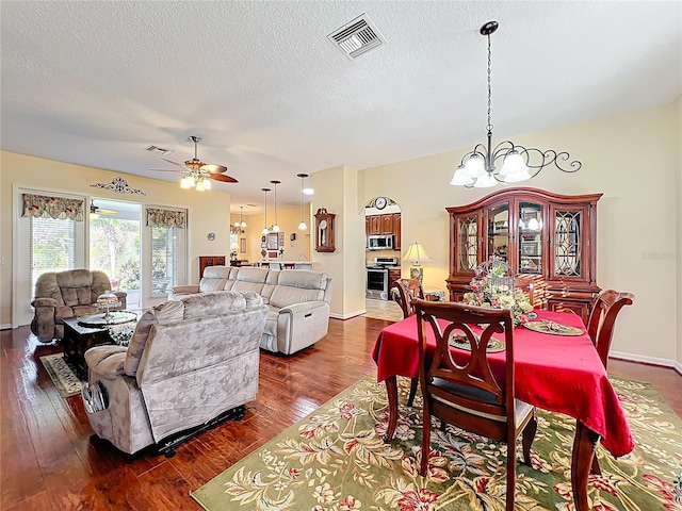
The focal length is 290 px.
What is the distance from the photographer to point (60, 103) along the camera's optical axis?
308 cm

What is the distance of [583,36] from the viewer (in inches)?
85.7

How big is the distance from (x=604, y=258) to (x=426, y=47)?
3249 mm

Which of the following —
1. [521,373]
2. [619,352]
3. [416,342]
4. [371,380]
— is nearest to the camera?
[521,373]

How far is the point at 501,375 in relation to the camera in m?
1.47

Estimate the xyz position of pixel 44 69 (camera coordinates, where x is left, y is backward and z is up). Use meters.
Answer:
(2.52, -2.50, 1.58)

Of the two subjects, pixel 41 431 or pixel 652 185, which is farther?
pixel 652 185

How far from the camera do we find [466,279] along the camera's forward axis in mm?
4098

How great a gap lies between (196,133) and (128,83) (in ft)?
3.76

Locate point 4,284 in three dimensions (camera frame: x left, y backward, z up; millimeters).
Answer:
(5253, -4602, -458)

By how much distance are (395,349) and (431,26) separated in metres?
2.24

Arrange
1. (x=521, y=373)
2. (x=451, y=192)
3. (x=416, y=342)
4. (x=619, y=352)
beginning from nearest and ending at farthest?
(x=521, y=373), (x=416, y=342), (x=619, y=352), (x=451, y=192)

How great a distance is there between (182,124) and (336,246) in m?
3.04

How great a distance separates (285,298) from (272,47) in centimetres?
310

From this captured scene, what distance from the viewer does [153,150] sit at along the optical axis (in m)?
4.50

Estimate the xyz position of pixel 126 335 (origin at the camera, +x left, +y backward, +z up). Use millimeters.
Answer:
(2069, -2838, -775)

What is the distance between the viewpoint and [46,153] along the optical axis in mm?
4676

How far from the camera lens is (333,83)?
2762 mm

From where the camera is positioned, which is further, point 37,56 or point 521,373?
point 37,56

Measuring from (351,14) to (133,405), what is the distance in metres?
2.78

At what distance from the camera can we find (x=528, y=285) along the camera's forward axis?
10.0ft

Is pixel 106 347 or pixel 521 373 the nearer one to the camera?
pixel 521 373

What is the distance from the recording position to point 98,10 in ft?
6.25
